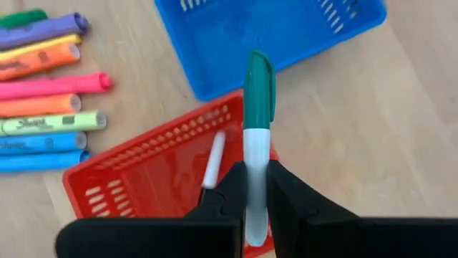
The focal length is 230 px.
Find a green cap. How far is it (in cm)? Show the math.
Pixel: (260, 81)
Edge pixels: (259, 51), (259, 127)
Size in pixels = 127 - 51 = 76 px
True size ≈ 3.3 cm
Depth = focal length * true size / size in pixels = 230 * 3.3 / 76 = 10.0 cm
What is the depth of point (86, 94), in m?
0.23
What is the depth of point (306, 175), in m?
0.22
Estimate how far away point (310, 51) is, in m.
0.17
